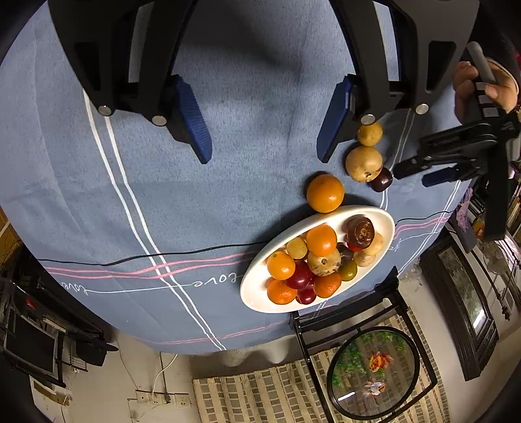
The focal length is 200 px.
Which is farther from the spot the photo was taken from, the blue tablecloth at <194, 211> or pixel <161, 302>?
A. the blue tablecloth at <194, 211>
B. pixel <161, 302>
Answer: B. pixel <161, 302>
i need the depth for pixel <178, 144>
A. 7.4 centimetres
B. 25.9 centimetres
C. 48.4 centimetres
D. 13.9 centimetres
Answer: D. 13.9 centimetres
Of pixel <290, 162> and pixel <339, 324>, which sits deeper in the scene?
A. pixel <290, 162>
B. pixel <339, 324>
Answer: B. pixel <339, 324>
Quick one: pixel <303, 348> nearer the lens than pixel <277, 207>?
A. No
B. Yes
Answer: A. No
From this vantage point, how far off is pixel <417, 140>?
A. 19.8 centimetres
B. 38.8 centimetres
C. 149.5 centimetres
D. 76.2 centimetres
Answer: A. 19.8 centimetres
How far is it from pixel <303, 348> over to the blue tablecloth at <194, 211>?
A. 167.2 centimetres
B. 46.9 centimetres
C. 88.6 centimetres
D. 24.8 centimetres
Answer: B. 46.9 centimetres
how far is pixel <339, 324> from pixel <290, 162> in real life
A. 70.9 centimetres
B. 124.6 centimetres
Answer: B. 124.6 centimetres
